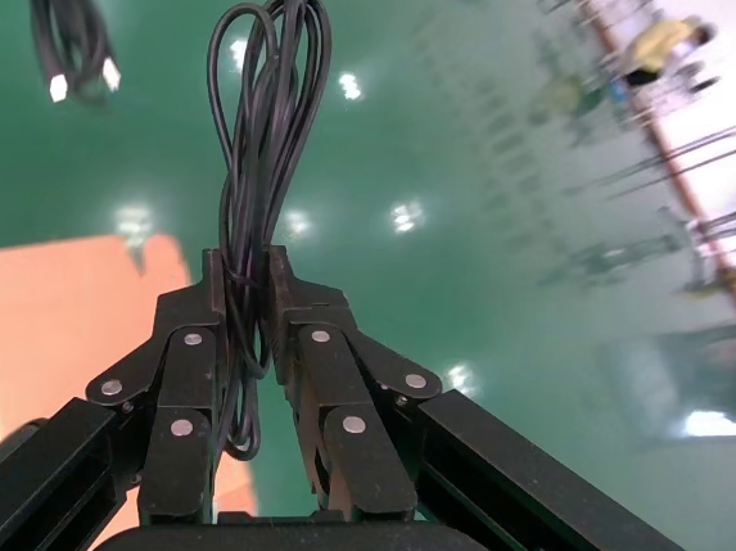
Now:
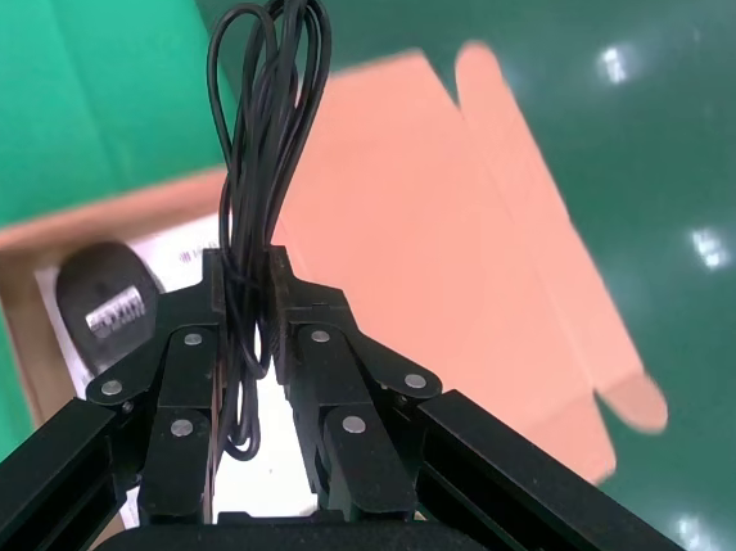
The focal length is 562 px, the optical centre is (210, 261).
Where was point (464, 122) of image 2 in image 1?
[146, 292]
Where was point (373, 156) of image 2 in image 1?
[66, 311]
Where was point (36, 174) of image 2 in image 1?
out of view
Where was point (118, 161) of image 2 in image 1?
out of view
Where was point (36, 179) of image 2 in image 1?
out of view
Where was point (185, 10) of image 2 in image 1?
out of view
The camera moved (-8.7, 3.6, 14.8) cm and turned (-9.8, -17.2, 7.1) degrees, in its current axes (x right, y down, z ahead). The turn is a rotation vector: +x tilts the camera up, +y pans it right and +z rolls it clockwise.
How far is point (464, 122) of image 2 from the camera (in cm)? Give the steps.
Same point in image 1: (146, 292)
Lens distortion: small
With the camera's turn undone = (146, 292) rotated by (9.8, 17.2, -7.1) degrees = (315, 192)
Shift in x = 315 - 464 = -149 px
Pixels from centre = 315 - 210 = 105 px
Depth = (focal length * move right - pixels from centre * move ahead) / shift = (562 * (-8.7) - 105 * 14.8) / (-149) = (-4889.4 - 1554) / (-149) = -6443.4 / (-149) = 43.2 cm
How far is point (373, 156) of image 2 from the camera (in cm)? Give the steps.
Same point in image 1: (66, 311)
Lens distortion: small
With the camera's turn undone = (66, 311) rotated by (9.8, 17.2, -7.1) degrees = (239, 221)
Shift in x = 239 - 373 = -134 px
Pixels from centre = 239 - 210 = 29 px
Depth = (focal length * move right - pixels from centre * move ahead) / shift = (562 * (-8.7) - 29 * 14.8) / (-134) = (-4889.4 - 429.2) / (-134) = -5318.6 / (-134) = 39.7 cm
